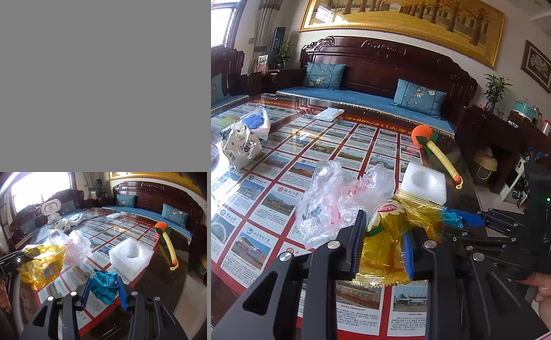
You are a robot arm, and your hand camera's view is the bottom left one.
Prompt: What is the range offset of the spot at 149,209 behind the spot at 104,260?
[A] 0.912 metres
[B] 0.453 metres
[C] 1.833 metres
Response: A

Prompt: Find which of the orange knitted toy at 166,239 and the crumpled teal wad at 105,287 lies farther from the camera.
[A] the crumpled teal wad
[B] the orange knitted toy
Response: B

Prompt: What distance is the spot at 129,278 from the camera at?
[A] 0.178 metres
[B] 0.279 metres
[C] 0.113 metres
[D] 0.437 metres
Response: A

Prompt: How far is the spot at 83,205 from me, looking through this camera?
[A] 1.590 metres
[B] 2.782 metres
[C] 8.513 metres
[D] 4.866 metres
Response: A

